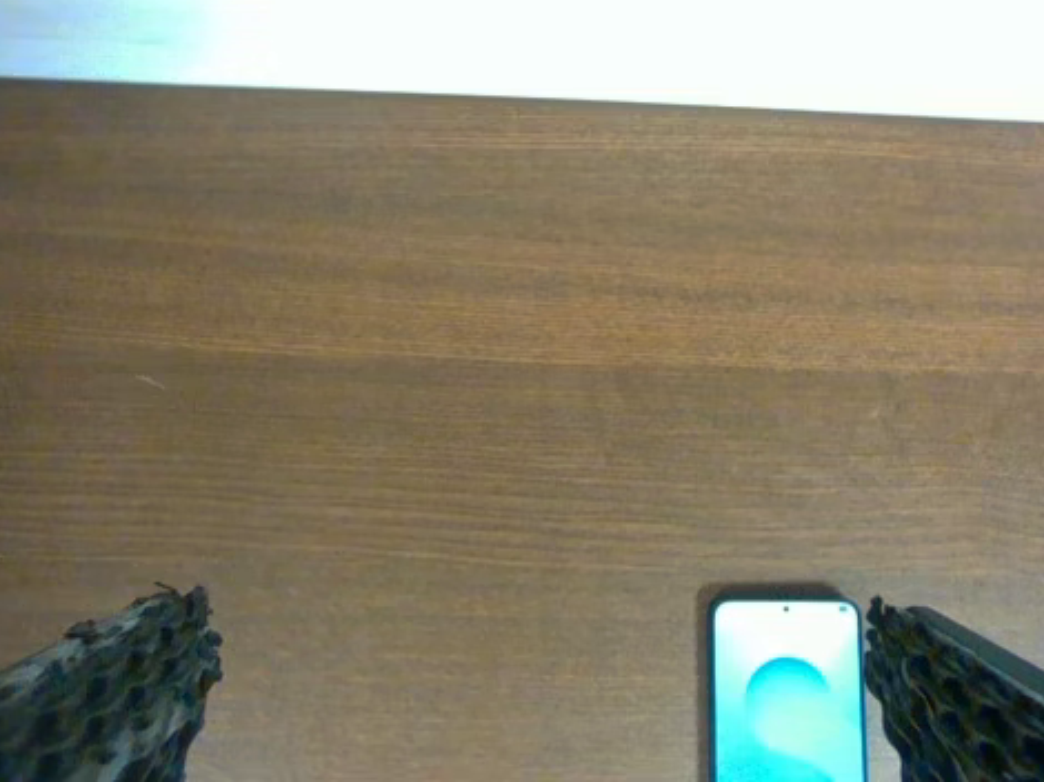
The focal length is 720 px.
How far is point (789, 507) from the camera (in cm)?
37.4
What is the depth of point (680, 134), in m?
0.402
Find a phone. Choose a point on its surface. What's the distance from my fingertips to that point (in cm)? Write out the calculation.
Where the fingertips would meet: pixel (549, 639), depth: about 9.5 cm
Phone: pixel (785, 638), depth: about 35.5 cm
Ahead = object depth - fingertip depth = 35.5 - 9.5 = 26.0 cm
Right of the fingertips: about 11.4 cm
Down from the fingertips: about 9.2 cm
Straight-line distance = sqrt(ahead^2 + right^2 + down^2) = sqrt(26.0^2 + 11.4^2 + 9.2^2) = 29.8 cm
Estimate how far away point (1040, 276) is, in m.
0.400
